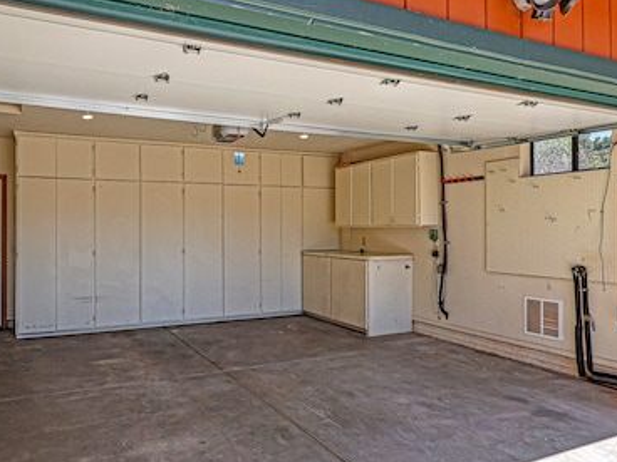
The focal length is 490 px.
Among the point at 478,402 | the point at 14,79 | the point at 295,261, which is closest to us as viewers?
the point at 14,79

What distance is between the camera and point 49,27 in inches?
82.5

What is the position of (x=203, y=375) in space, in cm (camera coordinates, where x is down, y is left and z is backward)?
(137, 100, -452)

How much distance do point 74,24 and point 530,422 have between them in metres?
3.81

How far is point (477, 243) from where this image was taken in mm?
5953

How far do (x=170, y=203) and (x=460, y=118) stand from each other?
160 inches

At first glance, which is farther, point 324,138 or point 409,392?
point 324,138

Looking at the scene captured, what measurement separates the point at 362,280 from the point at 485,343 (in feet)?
5.19

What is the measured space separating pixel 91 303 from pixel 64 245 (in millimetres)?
847

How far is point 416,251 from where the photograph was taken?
6.71 m

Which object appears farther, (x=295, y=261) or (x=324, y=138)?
(x=295, y=261)

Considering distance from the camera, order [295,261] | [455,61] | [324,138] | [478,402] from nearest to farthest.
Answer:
[455,61] < [478,402] < [324,138] < [295,261]

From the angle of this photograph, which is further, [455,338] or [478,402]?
[455,338]

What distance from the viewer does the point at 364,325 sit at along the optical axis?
6436 mm

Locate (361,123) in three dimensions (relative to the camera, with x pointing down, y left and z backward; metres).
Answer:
(-0.96, -0.44, -4.45)

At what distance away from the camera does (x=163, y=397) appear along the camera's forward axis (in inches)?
153

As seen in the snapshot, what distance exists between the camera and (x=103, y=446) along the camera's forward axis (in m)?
2.97

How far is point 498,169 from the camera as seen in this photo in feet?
18.7

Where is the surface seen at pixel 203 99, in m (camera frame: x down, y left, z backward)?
(-0.93, 0.76, -3.42)

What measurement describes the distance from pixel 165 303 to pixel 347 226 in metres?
3.04

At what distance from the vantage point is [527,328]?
5.41 m

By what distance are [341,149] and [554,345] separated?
12.6 feet

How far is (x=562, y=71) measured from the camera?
2.10 m
